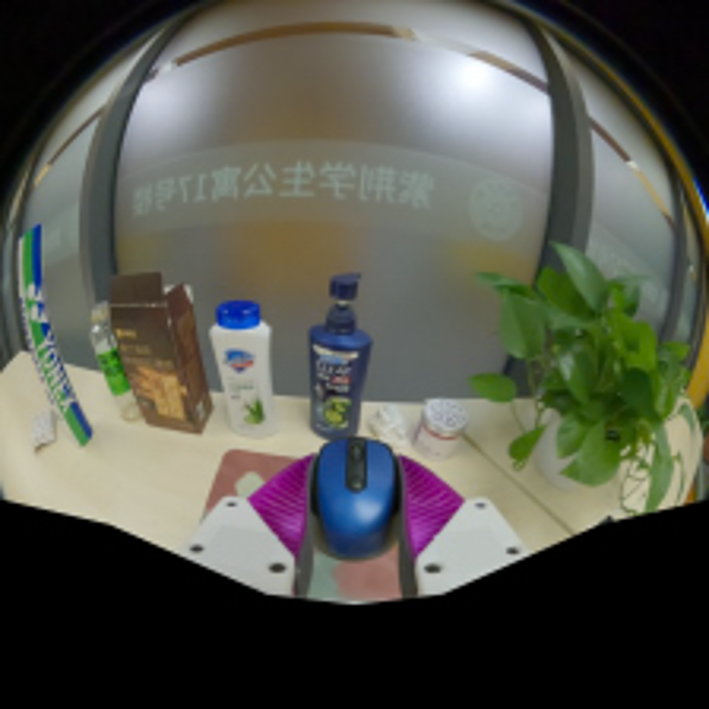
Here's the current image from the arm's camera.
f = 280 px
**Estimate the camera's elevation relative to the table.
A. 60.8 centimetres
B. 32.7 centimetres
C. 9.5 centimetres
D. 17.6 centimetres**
B

